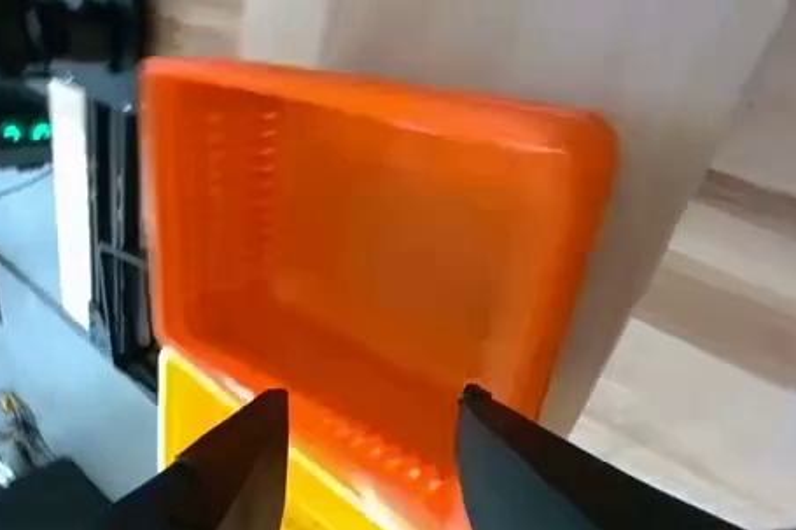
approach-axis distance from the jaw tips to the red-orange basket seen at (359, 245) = 5.2 inches
